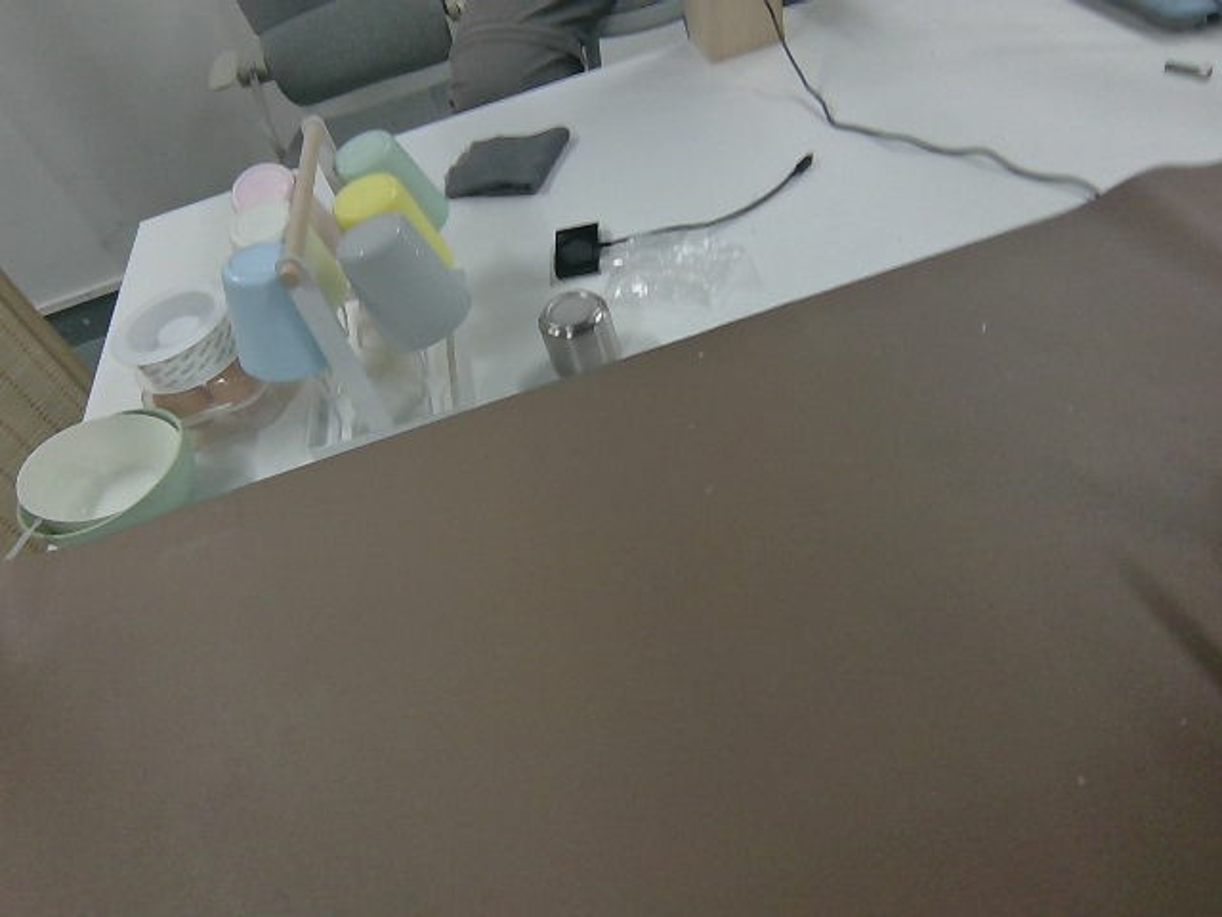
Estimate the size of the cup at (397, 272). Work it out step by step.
Real size ≈ 9.0 cm
Endpoints: (361, 224), (446, 337)
Size in the image = √((446 - 361)² + (337 - 224)²) = 141 px
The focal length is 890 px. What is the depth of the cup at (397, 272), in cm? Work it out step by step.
Depth = focal length × real size / size in the image = 890 × 9.0 / 141 = 56.8 cm
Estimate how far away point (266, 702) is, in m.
0.44
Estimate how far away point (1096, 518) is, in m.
0.40
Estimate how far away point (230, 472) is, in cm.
66.5
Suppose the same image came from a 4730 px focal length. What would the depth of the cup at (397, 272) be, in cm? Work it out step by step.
Depth = focal length × real size / size in the image = 4730 × 9.0 / 141 = 301.9 cm
